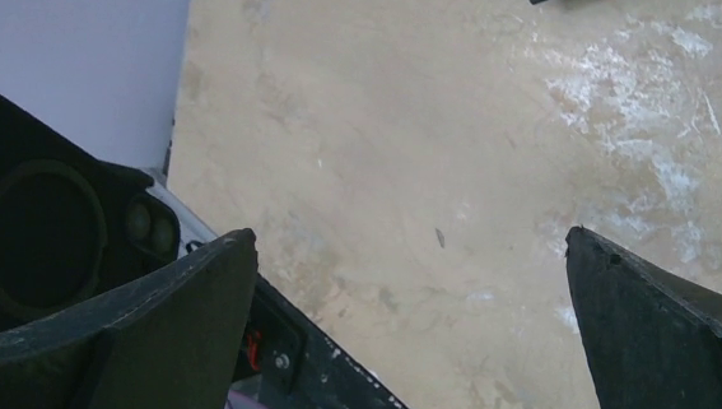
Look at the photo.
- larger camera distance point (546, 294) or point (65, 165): Point (546, 294)
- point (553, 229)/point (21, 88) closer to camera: Point (553, 229)
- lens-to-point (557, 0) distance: 31.5 cm
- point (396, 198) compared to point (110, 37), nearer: Point (396, 198)
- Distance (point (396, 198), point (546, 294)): 13.9 cm
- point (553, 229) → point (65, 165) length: 25.8 cm
